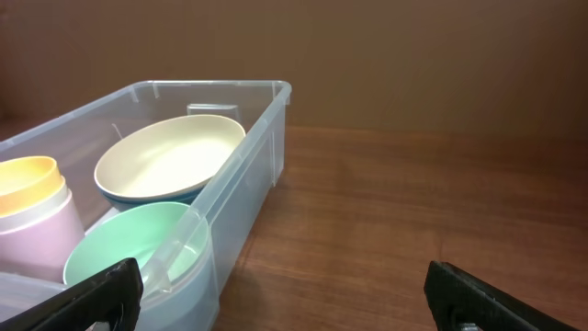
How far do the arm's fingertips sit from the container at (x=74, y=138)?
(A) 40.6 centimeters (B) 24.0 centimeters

(A)

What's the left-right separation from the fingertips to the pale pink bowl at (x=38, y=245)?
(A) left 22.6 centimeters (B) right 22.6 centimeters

(A)

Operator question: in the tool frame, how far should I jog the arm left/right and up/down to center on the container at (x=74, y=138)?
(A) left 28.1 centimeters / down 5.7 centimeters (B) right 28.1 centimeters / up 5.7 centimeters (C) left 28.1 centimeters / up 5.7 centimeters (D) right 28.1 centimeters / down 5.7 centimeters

(A)

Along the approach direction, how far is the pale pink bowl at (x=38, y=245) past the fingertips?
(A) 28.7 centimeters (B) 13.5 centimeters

(B)

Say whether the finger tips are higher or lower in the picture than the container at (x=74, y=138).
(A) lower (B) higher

(A)

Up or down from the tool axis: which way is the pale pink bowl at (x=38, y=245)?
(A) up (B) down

(B)

